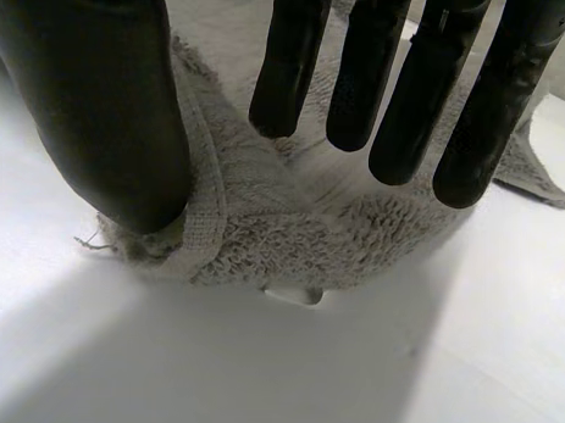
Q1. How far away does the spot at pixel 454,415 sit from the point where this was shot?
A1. About 5.2 inches

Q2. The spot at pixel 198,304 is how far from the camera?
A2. About 5.3 inches

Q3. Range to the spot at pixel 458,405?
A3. About 5.4 inches

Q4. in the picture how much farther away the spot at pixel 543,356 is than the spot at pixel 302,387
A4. About 1.4 inches

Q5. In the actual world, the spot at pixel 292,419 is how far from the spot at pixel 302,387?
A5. About 0.4 inches

